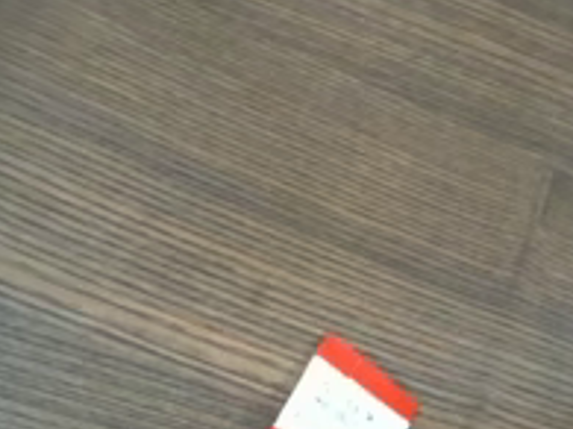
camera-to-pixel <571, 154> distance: 310mm.
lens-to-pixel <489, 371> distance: 289mm.
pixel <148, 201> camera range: 269mm.
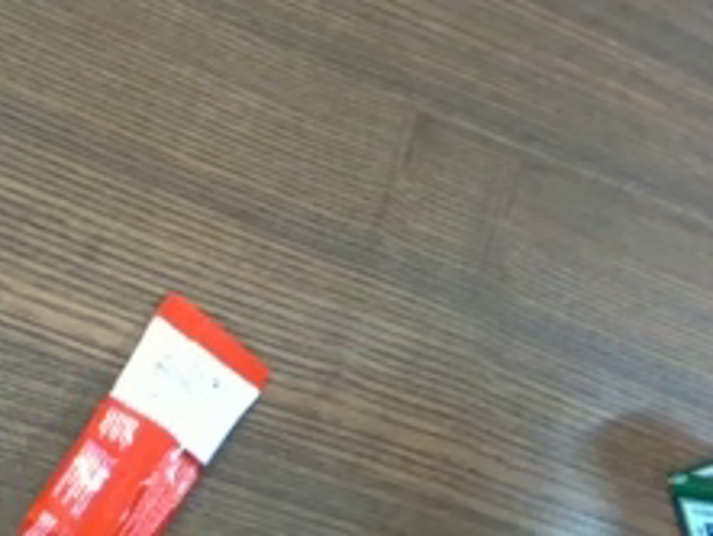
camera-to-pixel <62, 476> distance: 254mm.
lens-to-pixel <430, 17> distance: 321mm.
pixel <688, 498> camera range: 341mm.
